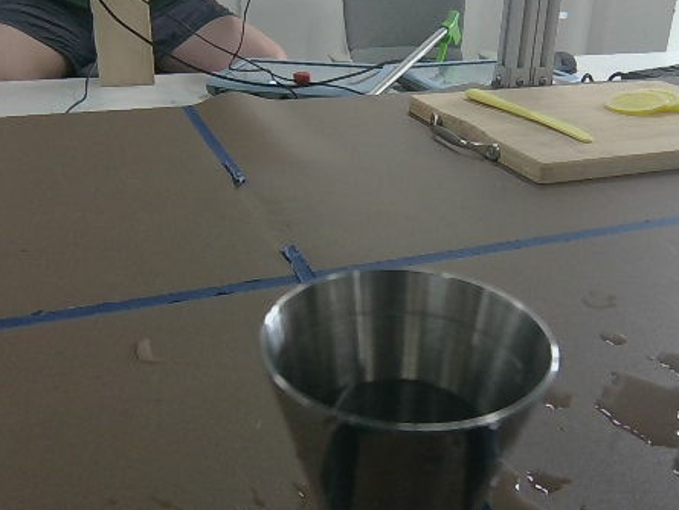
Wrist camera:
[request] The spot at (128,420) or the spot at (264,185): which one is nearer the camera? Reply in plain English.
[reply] The spot at (128,420) sits closer.
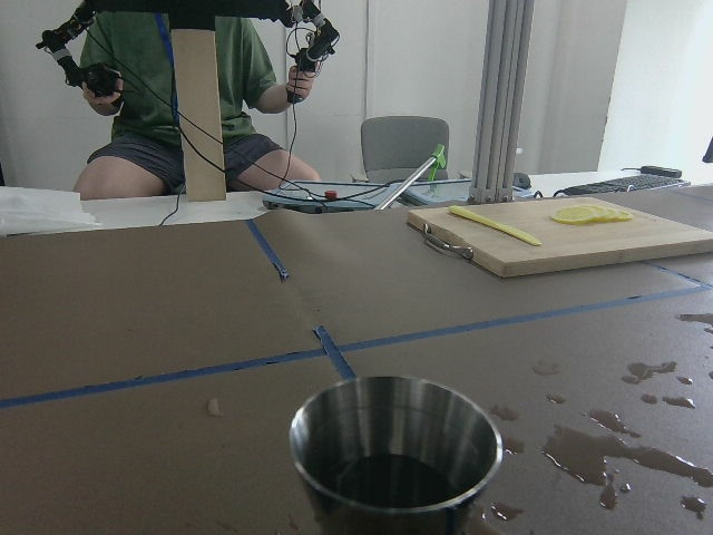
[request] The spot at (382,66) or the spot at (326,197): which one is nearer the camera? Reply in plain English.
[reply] The spot at (326,197) sits closer.
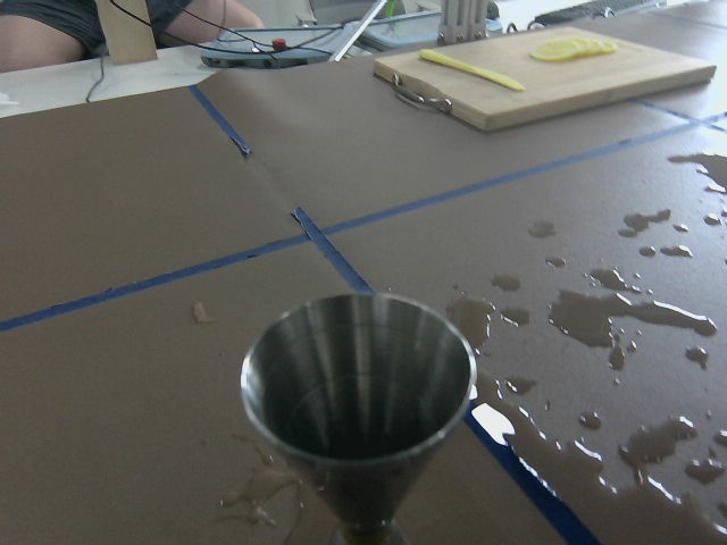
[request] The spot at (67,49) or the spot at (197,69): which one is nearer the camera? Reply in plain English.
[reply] The spot at (197,69) sits closer.
